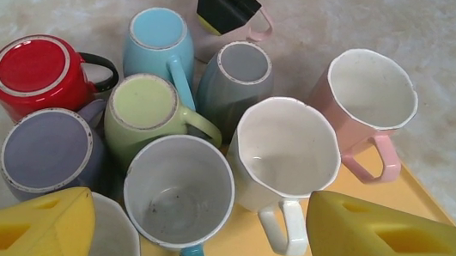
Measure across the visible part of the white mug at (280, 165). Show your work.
True size ~ 11.1 cm
Endpoints: (259, 218), (305, 105)
Apparent size = sqrt((305 - 259)**2 + (218 - 105)**2) = 122 px
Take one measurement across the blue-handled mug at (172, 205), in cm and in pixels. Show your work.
True size ~ 7.6 cm
Endpoints: (123, 192), (227, 220)
Apparent size = sqrt((227 - 123)**2 + (220 - 192)**2) = 108 px
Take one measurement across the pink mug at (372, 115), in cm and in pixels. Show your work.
True size ~ 10.8 cm
Endpoints: (339, 55), (400, 165)
Apparent size = sqrt((400 - 339)**2 + (165 - 55)**2) = 126 px
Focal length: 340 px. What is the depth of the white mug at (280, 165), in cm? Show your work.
Depth = focal length * true size / apparent size = 340 * 11.1 / 122 = 30.9 cm
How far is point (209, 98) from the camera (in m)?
0.34
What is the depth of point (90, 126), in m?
0.30
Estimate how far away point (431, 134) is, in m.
0.41
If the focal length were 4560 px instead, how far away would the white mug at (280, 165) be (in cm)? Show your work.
Depth = focal length * true size / apparent size = 4560 * 11.1 / 122 = 414.9 cm
